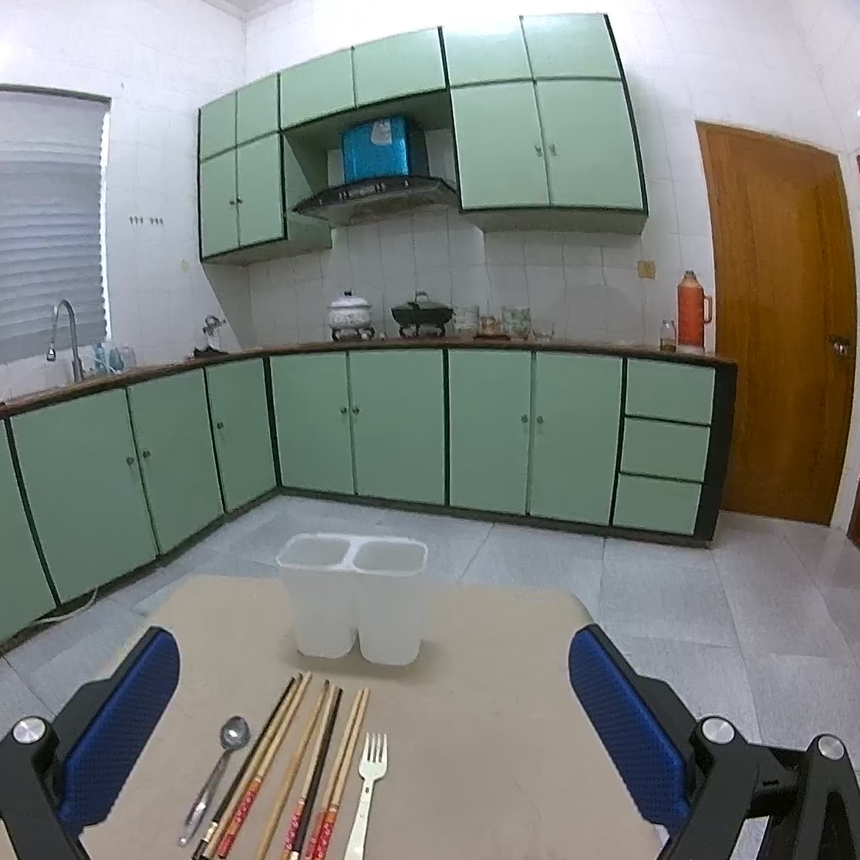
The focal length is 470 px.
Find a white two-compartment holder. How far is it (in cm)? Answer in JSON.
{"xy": [349, 586], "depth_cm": 47.1}
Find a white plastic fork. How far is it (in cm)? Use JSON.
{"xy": [371, 770], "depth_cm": 36.2}
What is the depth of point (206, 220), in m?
2.250
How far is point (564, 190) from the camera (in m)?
1.478
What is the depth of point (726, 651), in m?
1.072
